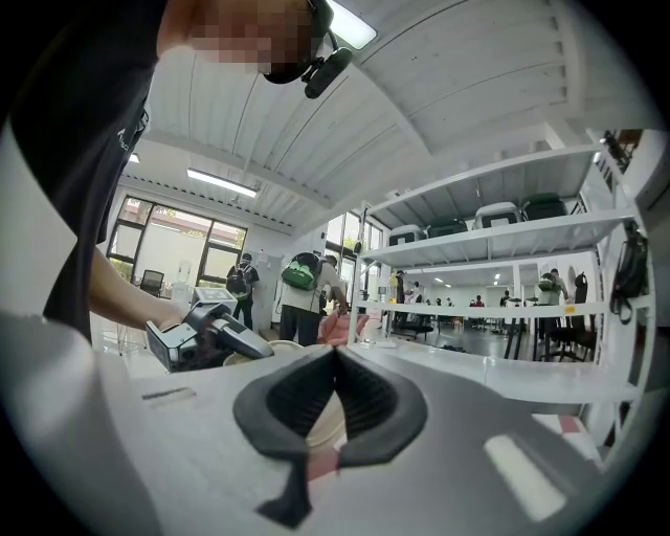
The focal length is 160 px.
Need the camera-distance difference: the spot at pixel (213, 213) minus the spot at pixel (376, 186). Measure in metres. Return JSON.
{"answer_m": 1.21}
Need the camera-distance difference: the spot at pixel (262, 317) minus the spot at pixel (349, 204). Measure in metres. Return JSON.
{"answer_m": 0.67}
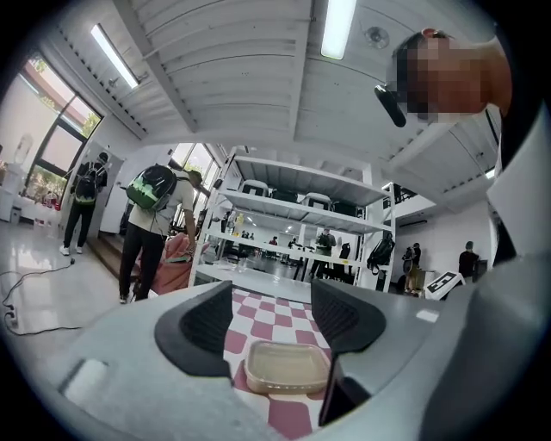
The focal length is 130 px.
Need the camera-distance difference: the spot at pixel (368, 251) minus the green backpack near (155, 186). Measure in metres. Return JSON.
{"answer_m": 0.76}
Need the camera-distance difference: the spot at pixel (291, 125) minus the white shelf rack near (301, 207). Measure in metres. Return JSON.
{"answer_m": 0.47}
